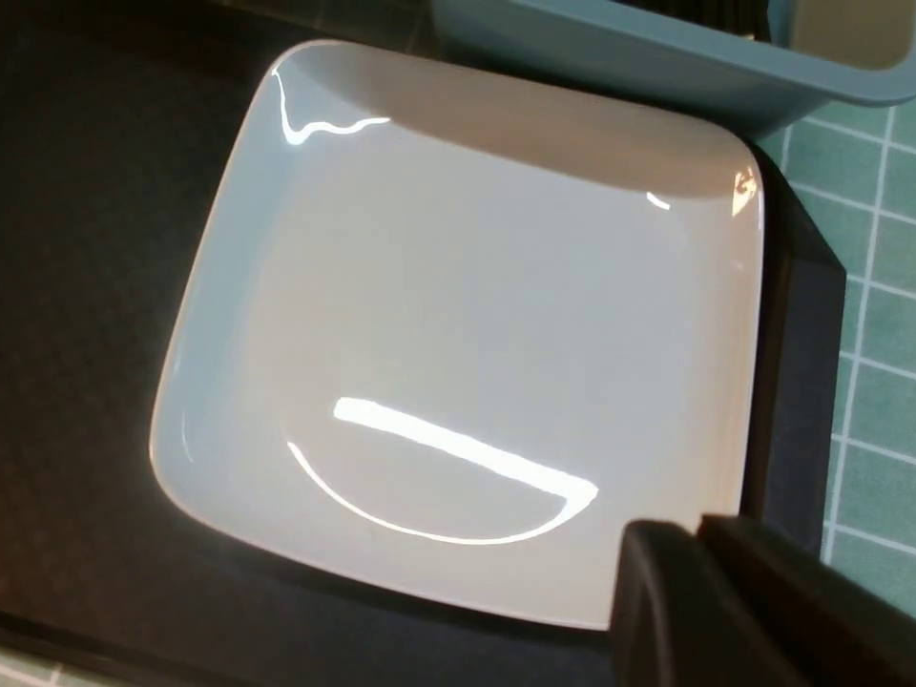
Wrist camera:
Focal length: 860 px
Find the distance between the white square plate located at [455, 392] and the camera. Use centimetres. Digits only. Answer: 37.7
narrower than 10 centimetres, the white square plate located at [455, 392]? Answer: No.
